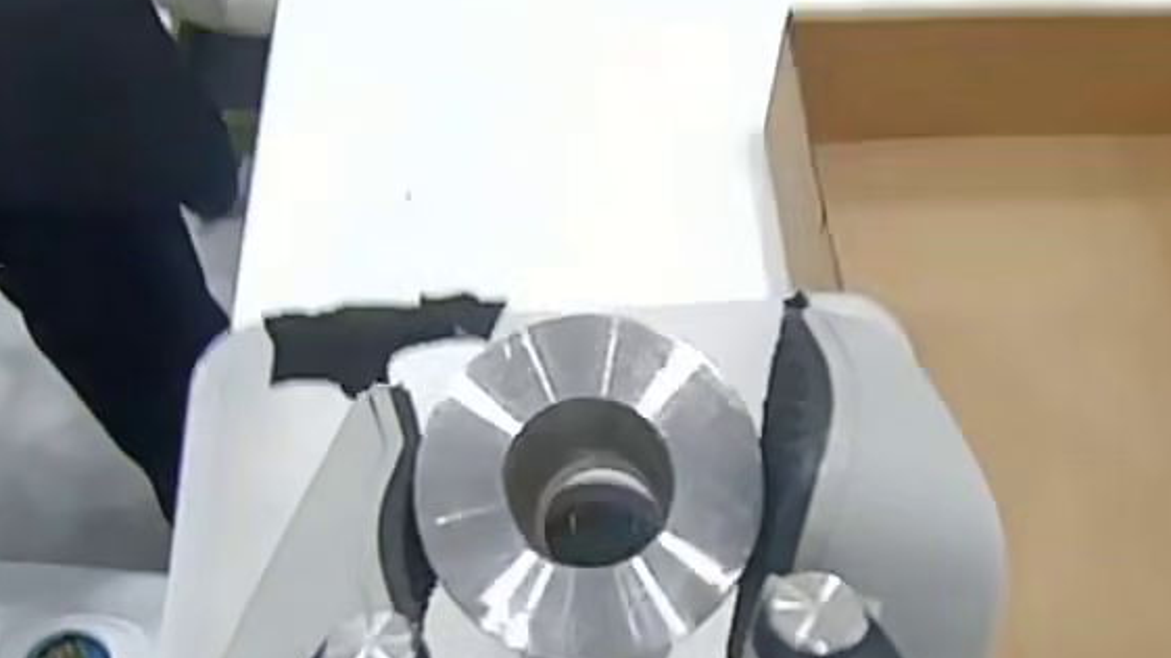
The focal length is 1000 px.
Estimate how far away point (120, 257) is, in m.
0.575
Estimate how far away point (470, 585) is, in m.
0.105
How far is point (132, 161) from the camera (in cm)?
52.4
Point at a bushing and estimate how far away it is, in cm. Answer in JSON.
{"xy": [497, 512], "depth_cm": 10.7}
